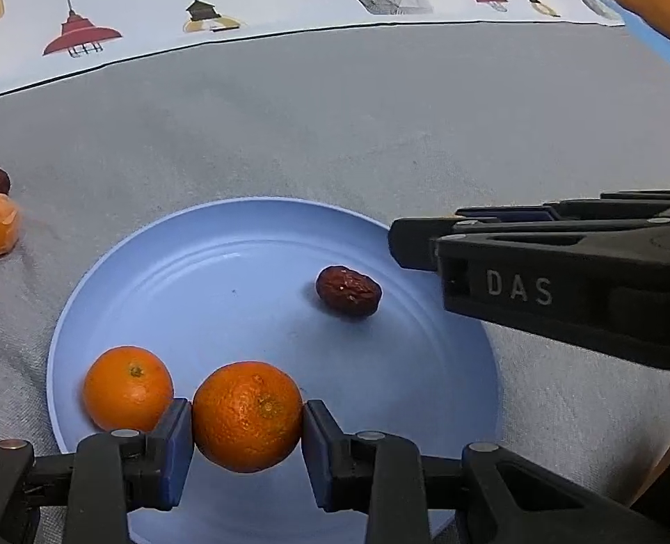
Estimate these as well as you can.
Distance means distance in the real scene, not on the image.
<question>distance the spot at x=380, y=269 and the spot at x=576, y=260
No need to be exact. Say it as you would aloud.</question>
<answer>Nineteen centimetres.</answer>
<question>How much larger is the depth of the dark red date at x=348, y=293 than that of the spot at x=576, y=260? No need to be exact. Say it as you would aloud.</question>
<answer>Seventeen centimetres.</answer>
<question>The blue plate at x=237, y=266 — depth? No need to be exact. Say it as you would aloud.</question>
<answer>Twenty-seven centimetres.</answer>
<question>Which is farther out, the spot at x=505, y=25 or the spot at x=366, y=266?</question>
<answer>The spot at x=505, y=25.</answer>
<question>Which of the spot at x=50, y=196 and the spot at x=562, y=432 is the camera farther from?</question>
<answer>The spot at x=50, y=196.</answer>
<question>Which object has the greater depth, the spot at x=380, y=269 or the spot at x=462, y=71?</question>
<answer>The spot at x=462, y=71.</answer>
